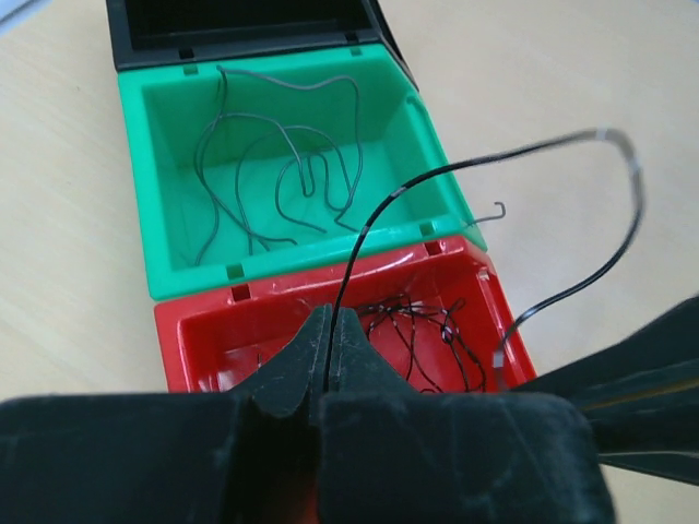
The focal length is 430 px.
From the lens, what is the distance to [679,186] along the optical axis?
343 millimetres

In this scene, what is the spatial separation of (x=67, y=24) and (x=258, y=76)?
0.639ft

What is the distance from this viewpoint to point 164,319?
16.8 cm

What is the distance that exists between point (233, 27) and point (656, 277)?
1.198 ft

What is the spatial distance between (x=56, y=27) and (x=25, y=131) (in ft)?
0.297

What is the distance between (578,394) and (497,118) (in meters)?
0.299

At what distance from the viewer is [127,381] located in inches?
9.02

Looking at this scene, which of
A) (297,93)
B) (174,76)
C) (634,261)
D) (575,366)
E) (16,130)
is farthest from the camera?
(634,261)

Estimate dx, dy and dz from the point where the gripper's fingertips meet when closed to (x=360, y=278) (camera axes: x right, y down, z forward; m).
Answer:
(0.009, -0.011, 0.039)

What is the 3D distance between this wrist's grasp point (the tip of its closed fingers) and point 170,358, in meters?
0.069

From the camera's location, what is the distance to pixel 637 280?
30.4 centimetres

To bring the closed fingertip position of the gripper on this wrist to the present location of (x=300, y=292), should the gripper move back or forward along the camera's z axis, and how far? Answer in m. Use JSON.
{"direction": "forward", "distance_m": 0.033}

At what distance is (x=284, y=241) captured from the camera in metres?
0.268

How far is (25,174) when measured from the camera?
0.855ft

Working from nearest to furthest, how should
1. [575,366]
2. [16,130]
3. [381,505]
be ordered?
[381,505] < [575,366] < [16,130]

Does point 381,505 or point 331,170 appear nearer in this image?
point 381,505

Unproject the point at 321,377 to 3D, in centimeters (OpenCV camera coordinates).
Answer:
(-0.6, 2.2, 8.7)

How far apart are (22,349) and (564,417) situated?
0.275m

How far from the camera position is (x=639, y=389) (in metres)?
0.077

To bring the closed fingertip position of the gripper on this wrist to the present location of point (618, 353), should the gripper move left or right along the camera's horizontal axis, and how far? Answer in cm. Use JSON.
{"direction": "right", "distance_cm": 5.7}

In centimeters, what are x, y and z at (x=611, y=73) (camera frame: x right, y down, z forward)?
(23.1, -17.4, 37.8)

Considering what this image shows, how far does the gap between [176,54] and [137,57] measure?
19 millimetres

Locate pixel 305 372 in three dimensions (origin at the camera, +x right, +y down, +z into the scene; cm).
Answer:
(-1.0, 2.2, 8.8)

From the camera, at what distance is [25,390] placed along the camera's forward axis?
22.0cm

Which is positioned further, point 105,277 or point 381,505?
point 105,277

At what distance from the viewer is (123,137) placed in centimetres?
28.1

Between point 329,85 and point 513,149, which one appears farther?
point 513,149
